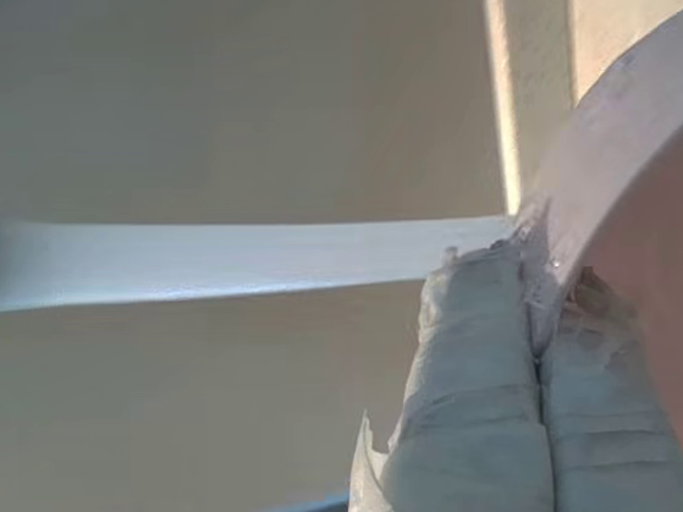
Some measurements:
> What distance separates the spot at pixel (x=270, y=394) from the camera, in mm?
572
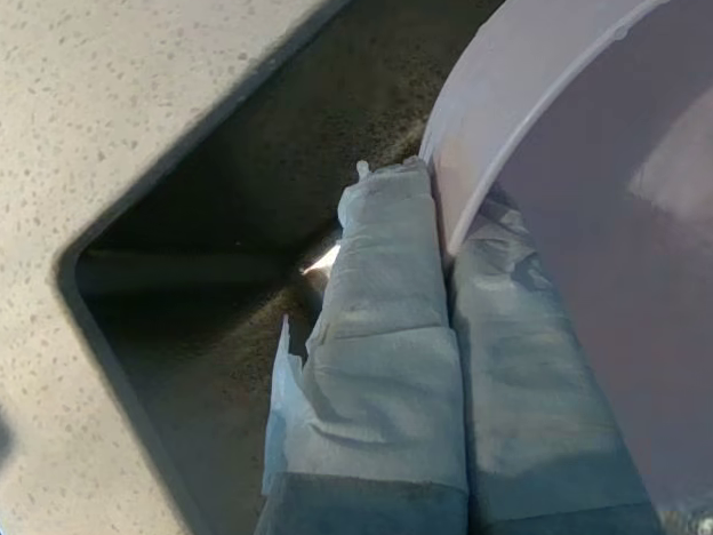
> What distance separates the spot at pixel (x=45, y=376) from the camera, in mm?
354
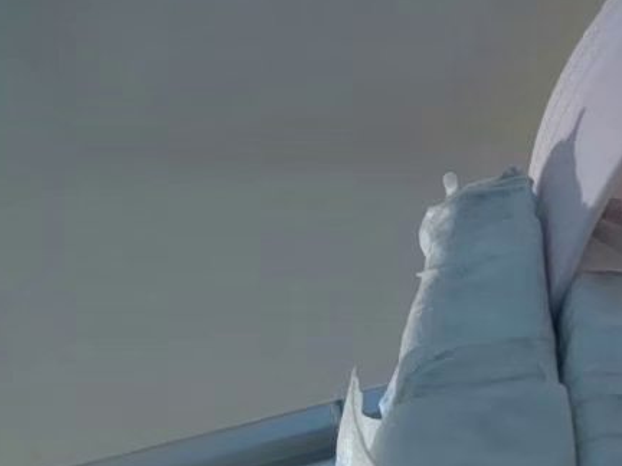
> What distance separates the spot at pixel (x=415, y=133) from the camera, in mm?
611
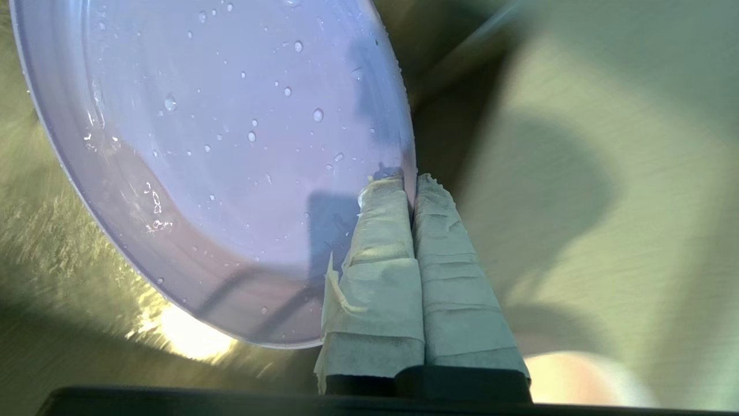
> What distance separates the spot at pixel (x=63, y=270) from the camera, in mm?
412
